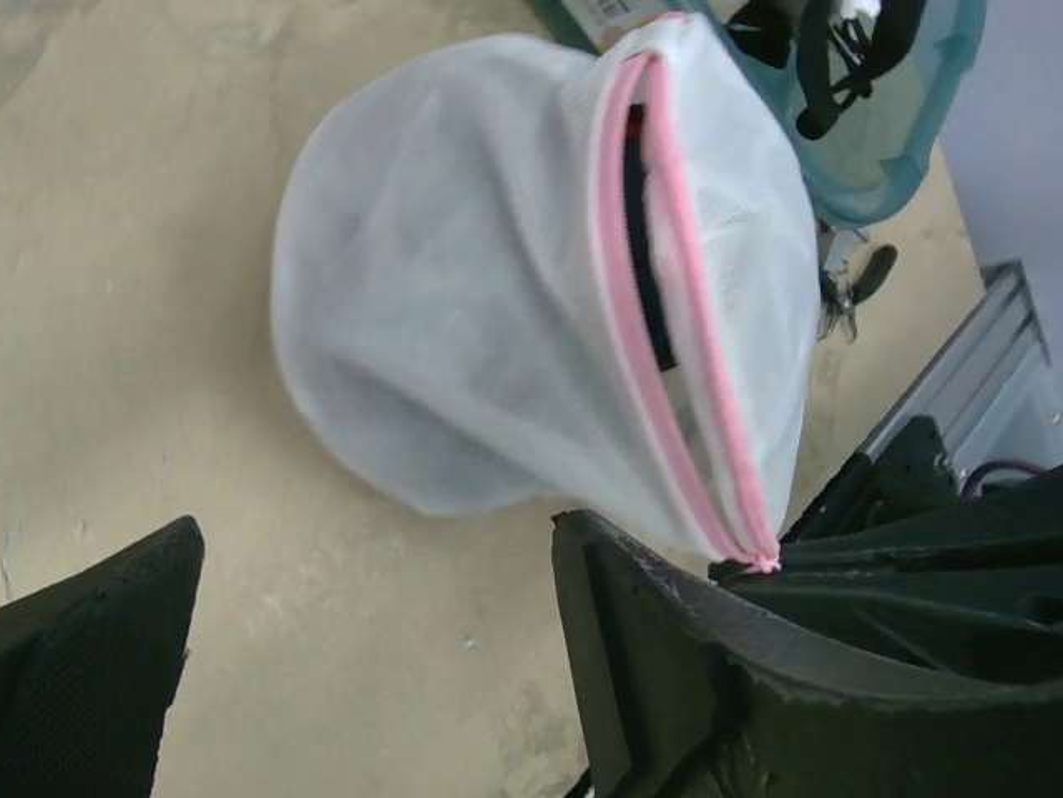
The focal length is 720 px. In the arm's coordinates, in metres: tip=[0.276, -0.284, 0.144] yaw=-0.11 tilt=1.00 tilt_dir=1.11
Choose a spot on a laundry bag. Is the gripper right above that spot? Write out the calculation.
Laundry bag: pixel (475, 381)
Spot straight below the gripper: (231, 498)
Error right in the picture: about 0.041 m
Error up in the picture: about 0.036 m
Picture right, in the arm's axes = (cos(yaw), sin(yaw)) = (cos(-0.11), sin(-0.11)) = (0.994, -0.110)
Picture up, in the arm's axes = (-sin(yaw), cos(yaw)) = (0.110, 0.994)
Move = error right * picture right + error up * picture up = 0.041 * (0.994, -0.110) + 0.036 * (0.110, 0.994) = (0.045, 0.031) m
Target = tip + move = (0.276, -0.284) + (0.045, 0.031) = (0.321, -0.253) m
Length of the move = sqrt(0.045^2 + 0.031^2) = 0.055 m
Lined up (within 0.02 m)? 0.055 >= 0.02, so no
